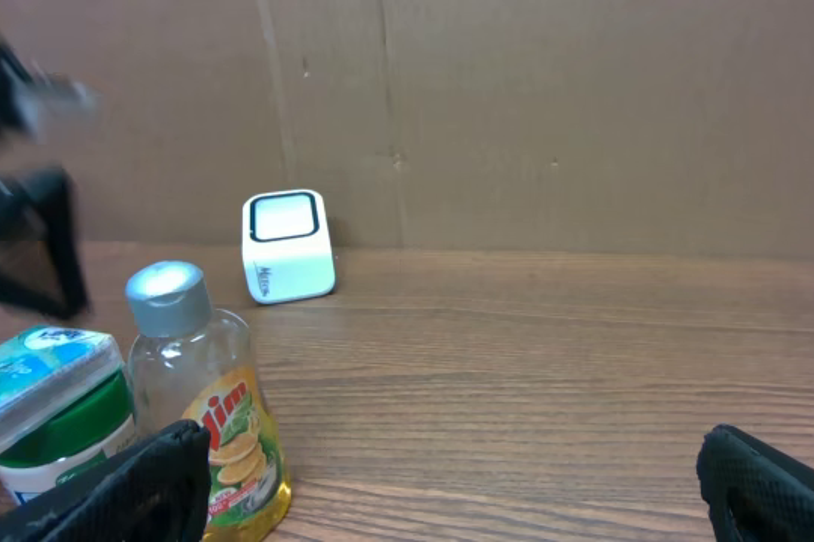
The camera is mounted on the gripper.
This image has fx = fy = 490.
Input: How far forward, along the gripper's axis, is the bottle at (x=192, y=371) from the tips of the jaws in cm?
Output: 11.3 cm
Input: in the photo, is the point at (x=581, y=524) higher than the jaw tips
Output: no
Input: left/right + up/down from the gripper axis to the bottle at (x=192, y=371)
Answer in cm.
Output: left 12.9 cm, then down 6.6 cm
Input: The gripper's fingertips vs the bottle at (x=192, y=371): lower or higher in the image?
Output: lower
